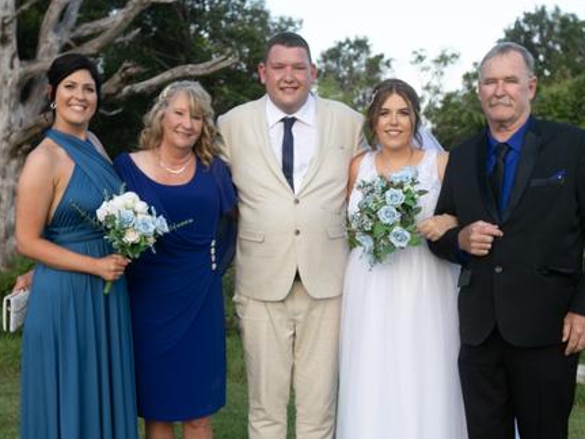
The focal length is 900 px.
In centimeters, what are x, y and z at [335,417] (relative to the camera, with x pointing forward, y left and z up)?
(555, -27, -122)

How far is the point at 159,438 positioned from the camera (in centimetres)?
509

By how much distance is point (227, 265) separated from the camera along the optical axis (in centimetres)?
521

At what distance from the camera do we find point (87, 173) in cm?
467

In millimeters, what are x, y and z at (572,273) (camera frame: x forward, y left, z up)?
(4325, -1360, -264)

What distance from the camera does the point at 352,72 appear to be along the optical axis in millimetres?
37325

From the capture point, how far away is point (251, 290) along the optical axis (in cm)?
526

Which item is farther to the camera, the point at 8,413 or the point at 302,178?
the point at 8,413

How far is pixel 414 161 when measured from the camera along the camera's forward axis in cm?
515

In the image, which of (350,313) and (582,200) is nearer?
(582,200)

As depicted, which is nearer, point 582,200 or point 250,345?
point 582,200

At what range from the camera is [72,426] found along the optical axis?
14.7 feet

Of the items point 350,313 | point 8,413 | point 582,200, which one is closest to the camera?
point 582,200

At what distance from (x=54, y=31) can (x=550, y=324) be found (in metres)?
13.0

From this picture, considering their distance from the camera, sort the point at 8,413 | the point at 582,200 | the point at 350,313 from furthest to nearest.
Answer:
the point at 8,413 → the point at 350,313 → the point at 582,200

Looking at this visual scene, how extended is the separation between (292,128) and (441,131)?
1661cm

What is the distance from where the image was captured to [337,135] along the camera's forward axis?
5337 mm

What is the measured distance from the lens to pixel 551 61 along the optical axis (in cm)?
3029

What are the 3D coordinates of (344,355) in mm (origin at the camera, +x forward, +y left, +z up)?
(5090, -292, -768)

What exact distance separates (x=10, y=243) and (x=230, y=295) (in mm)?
5184

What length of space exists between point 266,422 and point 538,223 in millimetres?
2058

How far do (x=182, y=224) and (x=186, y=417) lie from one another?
109cm

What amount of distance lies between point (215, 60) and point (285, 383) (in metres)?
9.45
